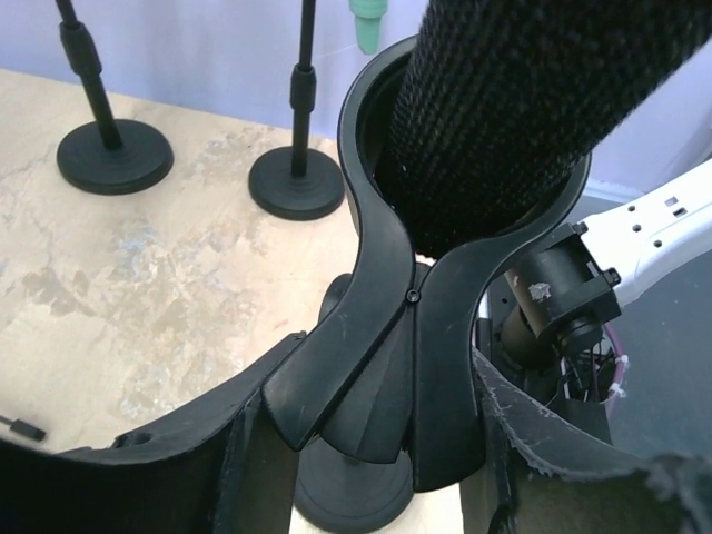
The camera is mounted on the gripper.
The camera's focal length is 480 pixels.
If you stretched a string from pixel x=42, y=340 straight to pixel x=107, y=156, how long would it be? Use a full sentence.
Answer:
Pixel x=42, y=340 and pixel x=107, y=156 are 21.3 cm apart.
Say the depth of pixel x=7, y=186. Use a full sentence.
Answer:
The camera's distance to pixel x=7, y=186 comes out to 51.3 cm.
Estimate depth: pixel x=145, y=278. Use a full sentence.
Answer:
In this image, the depth of pixel x=145, y=278 is roughly 46.6 cm.
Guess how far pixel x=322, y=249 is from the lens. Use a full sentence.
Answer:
The distance from the camera to pixel x=322, y=249 is 51.4 cm.
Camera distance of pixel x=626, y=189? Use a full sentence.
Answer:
The camera's distance to pixel x=626, y=189 comes out to 64.3 cm.
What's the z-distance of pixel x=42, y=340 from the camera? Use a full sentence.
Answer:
Pixel x=42, y=340 appears at a camera distance of 41.9 cm.
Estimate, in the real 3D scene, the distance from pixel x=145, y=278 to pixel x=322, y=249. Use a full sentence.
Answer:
The direct distance between pixel x=145, y=278 and pixel x=322, y=249 works out to 16.9 cm.
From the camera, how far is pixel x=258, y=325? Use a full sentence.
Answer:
Along the camera's viewing axis, pixel x=258, y=325 is 45.0 cm out.
